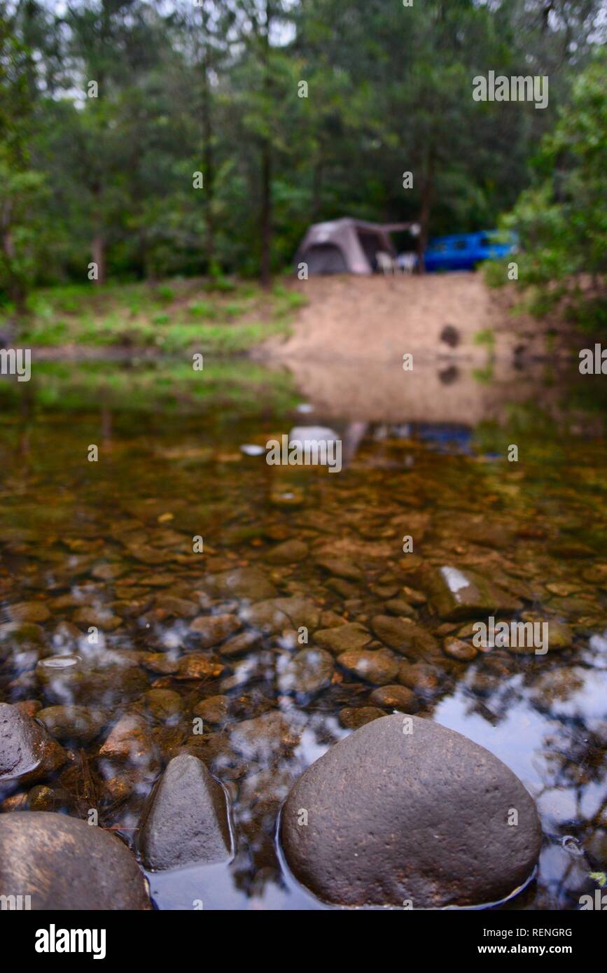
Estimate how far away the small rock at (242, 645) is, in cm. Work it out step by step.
Edges: (220, 654), (260, 634)
True span: about 24.8 cm
Apparent span = sqrt((260 - 220)^2 + (654 - 634)^2) = 45 px
Focal length: about 610 px
Distance = focal length * true span / apparent span = 610 * 24.8 / 45 = 336.2 cm
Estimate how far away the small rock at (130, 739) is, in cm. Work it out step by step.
Edges: (99, 750), (155, 750)
True span: about 23.9 cm
Apparent span = 155 - 99 = 56 px
Distance = focal length * true span / apparent span = 610 * 23.9 / 56 = 260.3 cm
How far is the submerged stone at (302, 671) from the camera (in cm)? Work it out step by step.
Edges: (279, 672), (334, 672)
True span: about 28.4 cm
Apparent span = 334 - 279 = 55 px
Distance = focal length * true span / apparent span = 610 * 28.4 / 55 = 315.0 cm
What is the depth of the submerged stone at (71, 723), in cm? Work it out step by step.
Edges: (37, 717), (105, 722)
True span: about 30.5 cm
Apparent span = sqrt((105 - 37)^2 + (722 - 717)^2) = 68 px
Distance = focal length * true span / apparent span = 610 * 30.5 / 68 = 273.6 cm
